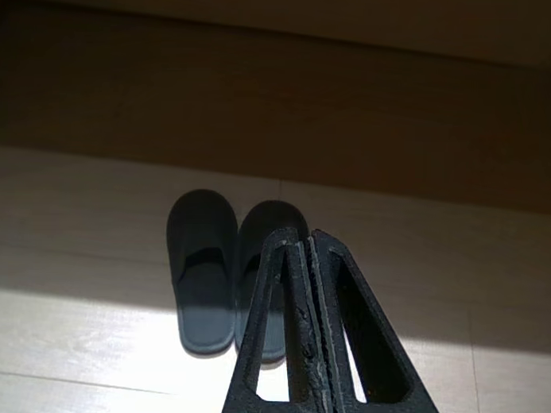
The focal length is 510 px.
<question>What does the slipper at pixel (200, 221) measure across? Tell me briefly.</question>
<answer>Somewhere near 89 millimeters.</answer>
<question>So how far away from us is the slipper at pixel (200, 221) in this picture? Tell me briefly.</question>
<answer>Roughly 771 millimeters.</answer>
